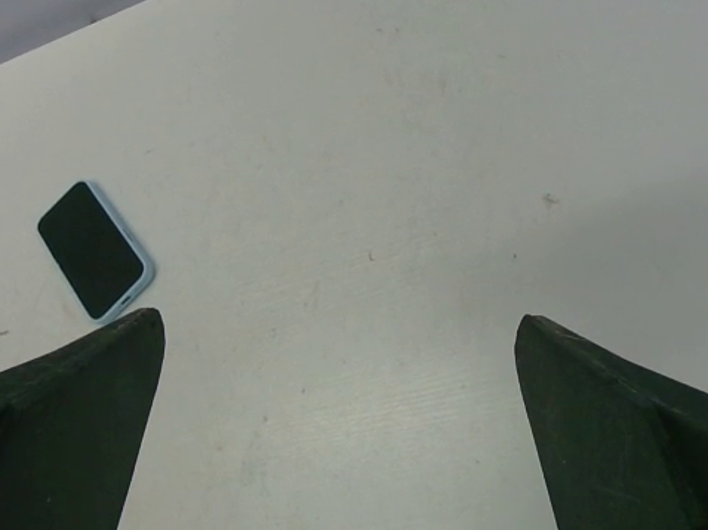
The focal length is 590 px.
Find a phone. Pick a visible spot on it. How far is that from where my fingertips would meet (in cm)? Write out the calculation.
Where the fingertips would meet: pixel (339, 324), depth ≈ 14.9 cm
Phone: pixel (105, 264), depth ≈ 53.9 cm
Ahead = object depth - fingertip depth = 53.9 - 14.9 = 39.0 cm
Right of the fingertips ≈ -22.4 cm
Down from the fingertips ≈ -0.7 cm
Straight-line distance = sqrt(ahead^2 + right^2 + down^2) = sqrt(39.0^2 + (-22.4)^2 + (-0.7)^2) = 45.0 cm
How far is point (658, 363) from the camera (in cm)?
38.1
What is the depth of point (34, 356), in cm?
54.3
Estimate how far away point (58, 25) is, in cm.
69.8
